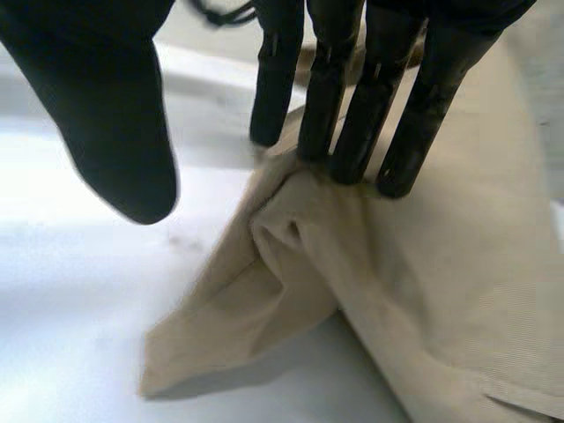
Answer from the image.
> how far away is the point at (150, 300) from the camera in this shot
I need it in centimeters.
22.5
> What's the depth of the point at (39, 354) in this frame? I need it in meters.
0.188
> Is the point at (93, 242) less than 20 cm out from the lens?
No
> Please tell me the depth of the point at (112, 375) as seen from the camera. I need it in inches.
7.5
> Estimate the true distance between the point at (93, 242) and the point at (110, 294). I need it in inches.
1.8
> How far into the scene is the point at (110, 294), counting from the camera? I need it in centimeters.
22.1
